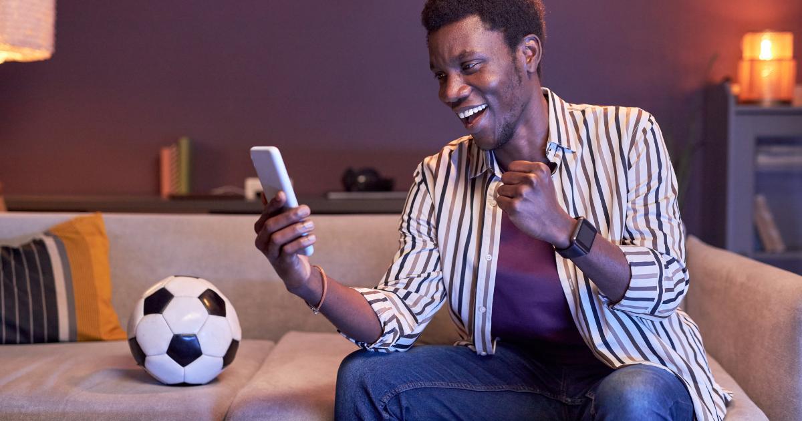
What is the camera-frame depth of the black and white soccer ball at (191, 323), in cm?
195.7
